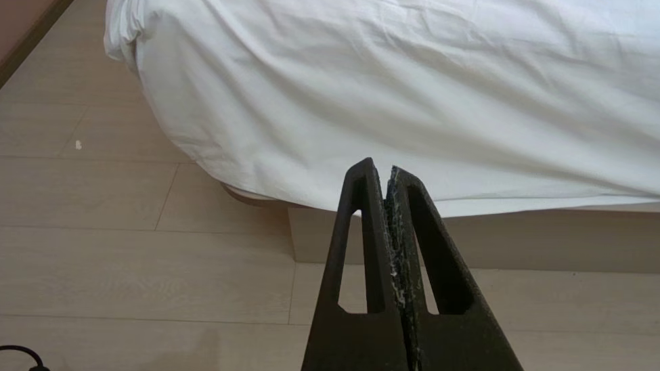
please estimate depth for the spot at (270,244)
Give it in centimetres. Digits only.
90.6
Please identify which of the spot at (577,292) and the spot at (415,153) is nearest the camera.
spot at (415,153)
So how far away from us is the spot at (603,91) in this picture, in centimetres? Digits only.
46.3
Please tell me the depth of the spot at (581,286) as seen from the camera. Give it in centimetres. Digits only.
84.3
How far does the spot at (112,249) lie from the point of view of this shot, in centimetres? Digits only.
90.9
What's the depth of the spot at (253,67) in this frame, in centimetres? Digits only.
49.7
